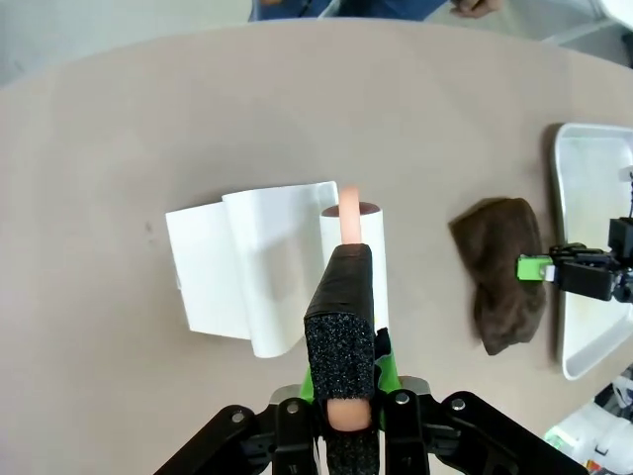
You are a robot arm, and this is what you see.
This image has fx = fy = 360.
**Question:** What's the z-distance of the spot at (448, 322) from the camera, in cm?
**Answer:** 36.2 centimeters

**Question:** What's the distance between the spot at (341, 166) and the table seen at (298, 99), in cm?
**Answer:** 7.2 centimeters

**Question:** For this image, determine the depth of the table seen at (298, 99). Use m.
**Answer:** 0.299 meters

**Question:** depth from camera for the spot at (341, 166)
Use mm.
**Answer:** 315 millimeters

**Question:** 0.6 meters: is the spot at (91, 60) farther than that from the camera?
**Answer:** No

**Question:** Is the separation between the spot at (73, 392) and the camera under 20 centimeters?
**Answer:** No

